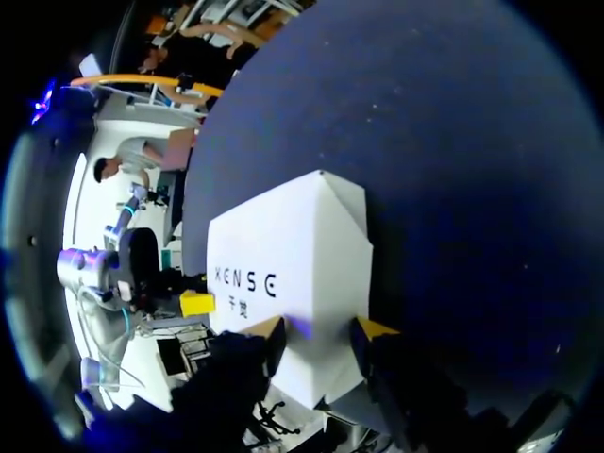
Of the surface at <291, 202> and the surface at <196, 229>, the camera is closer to the surface at <291, 202>.
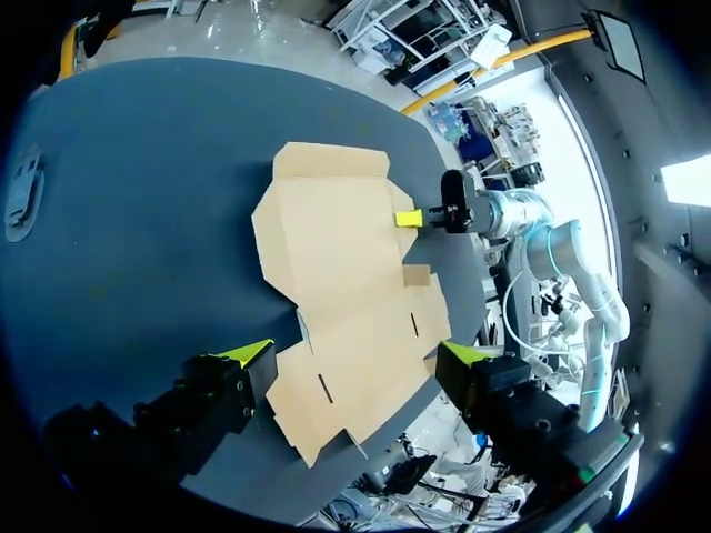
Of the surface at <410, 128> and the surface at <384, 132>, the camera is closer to the surface at <384, 132>.
